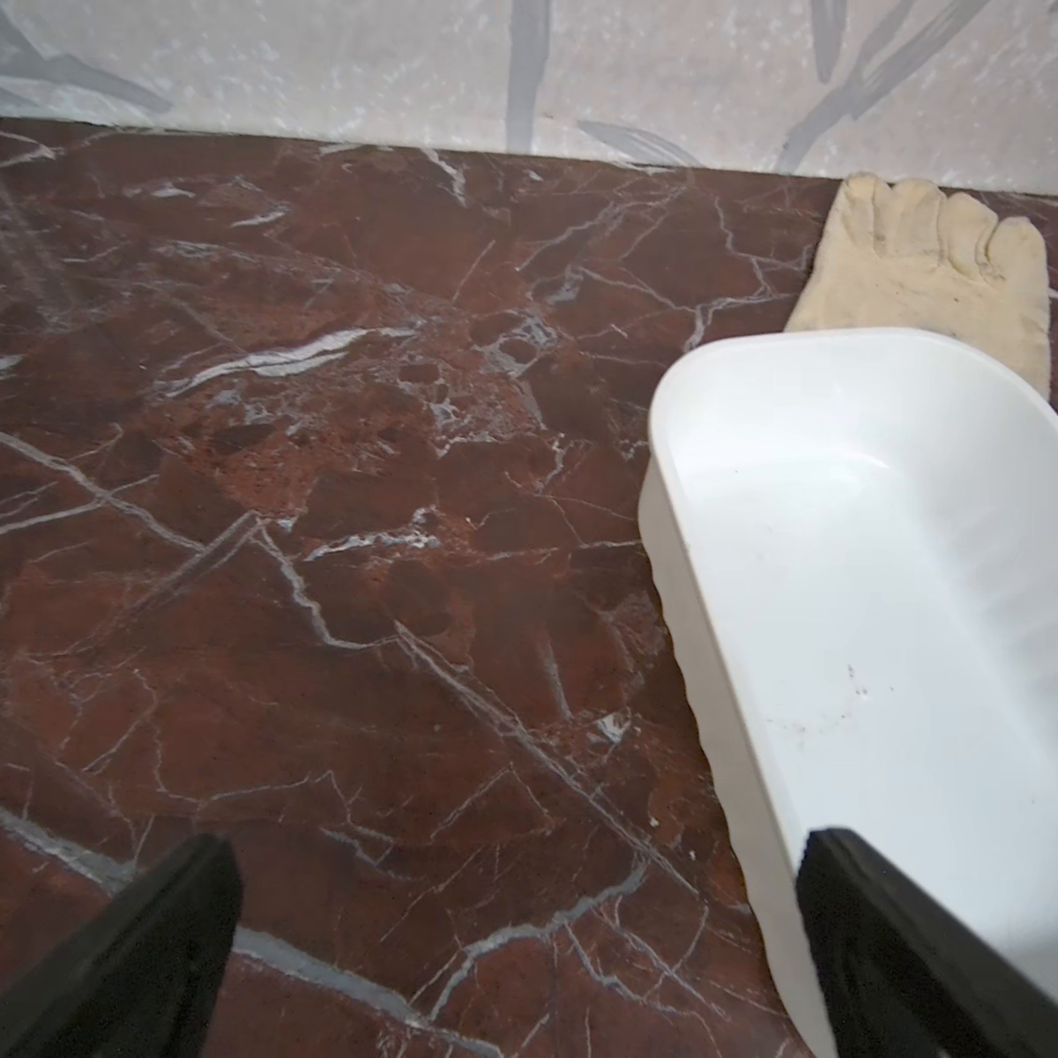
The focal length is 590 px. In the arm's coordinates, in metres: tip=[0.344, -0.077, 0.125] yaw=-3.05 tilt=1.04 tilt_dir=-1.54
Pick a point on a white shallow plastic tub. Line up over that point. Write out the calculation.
White shallow plastic tub: at (970, 681)
Where the gripper would land: (482, 896)
Offset right in the picture ≈ 0.192 m
Offset up in the picture ≈ 0.069 m
Picture right, in the arm's axes = (cos(yaw), sin(yaw)) = (cos(-3.05), sin(-3.05)) = (-0.996, -0.091)
Picture up, in the arm's axes = (-sin(yaw), cos(yaw)) = (0.091, -0.996)
Move = offset right · picture right + offset up · picture up = 0.192 · (-0.996, -0.091) + 0.069 · (0.091, -0.996) = (-0.185, -0.086) m
Target = tip + move = (0.344, -0.077) + (-0.185, -0.086) = (0.159, -0.163) m
Distance to move = √((-0.185)² + (-0.086)²) = 0.204 m
Lined up already (within 0.02 m)? 0.204 ≥ 0.02, so no
